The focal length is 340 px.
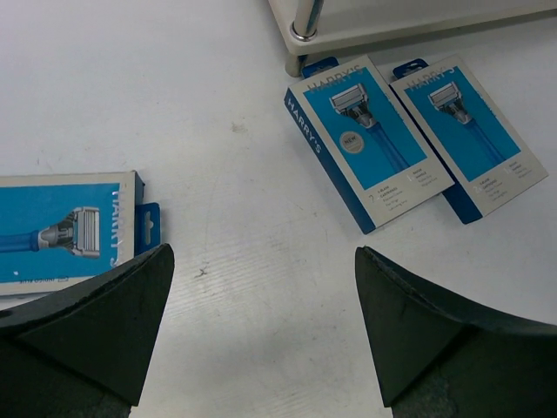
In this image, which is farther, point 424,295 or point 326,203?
point 326,203

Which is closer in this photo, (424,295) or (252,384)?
(424,295)

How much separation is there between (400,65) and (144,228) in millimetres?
371

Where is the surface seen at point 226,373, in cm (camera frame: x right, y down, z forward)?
(-4.8, 15.5, 32.9)

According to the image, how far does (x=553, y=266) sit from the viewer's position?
40.6 cm

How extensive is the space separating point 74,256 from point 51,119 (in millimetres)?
172

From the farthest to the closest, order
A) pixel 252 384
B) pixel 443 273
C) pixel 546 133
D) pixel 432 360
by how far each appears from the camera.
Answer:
pixel 546 133, pixel 443 273, pixel 252 384, pixel 432 360

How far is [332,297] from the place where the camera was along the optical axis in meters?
0.362

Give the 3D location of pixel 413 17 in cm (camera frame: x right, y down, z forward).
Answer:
(16.4, -23.4, 40.6)

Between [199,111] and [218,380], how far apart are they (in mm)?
293

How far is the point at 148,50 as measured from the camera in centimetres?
41.7

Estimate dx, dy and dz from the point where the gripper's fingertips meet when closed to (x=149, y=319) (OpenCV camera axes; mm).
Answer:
(-40, 21, -28)

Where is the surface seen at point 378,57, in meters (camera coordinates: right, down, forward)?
(0.136, -0.209, 0.457)

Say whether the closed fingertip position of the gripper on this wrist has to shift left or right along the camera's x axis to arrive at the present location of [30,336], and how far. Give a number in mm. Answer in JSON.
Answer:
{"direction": "left", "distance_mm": 41}

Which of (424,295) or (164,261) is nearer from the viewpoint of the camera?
(424,295)

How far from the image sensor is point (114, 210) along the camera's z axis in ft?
1.069

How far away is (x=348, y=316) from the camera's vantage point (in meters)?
0.359

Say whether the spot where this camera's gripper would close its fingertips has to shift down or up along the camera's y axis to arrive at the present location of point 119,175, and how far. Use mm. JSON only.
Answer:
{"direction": "up", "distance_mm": 54}

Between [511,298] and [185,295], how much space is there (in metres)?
0.363

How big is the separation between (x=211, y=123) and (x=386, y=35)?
0.754 feet

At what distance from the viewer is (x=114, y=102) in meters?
0.393

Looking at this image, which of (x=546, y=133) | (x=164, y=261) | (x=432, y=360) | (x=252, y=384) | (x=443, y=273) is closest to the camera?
(x=432, y=360)

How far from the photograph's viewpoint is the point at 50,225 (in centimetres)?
31.5

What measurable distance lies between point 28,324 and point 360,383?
34.1cm

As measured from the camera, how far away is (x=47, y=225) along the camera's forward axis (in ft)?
1.032

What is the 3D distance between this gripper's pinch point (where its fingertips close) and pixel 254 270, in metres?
0.216

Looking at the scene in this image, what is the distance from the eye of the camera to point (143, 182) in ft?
1.203
